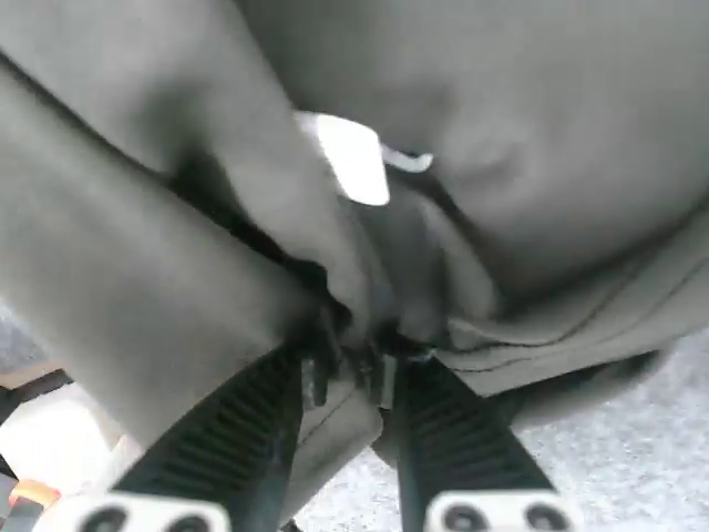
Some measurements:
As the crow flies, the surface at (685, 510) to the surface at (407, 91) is 17.8 cm.
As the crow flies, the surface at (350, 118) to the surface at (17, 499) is 21.4 cm.
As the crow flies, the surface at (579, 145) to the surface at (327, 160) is 5.9 cm.
